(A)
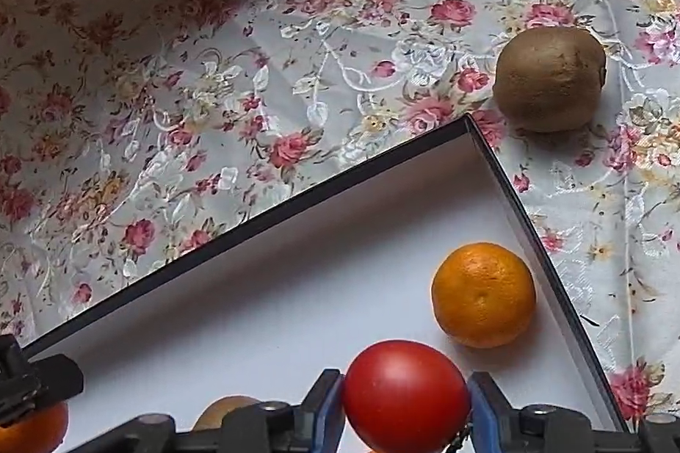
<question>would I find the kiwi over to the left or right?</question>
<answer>Right.</answer>
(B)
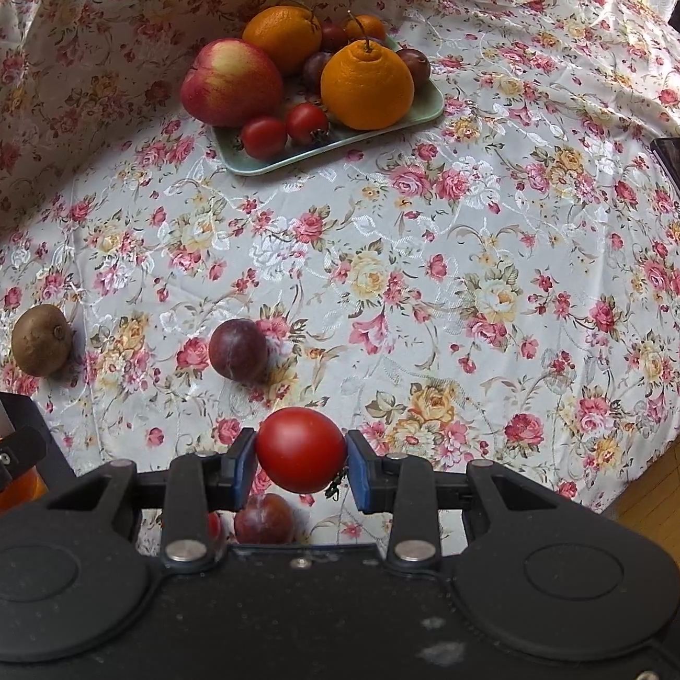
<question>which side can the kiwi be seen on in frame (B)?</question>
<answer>Left.</answer>
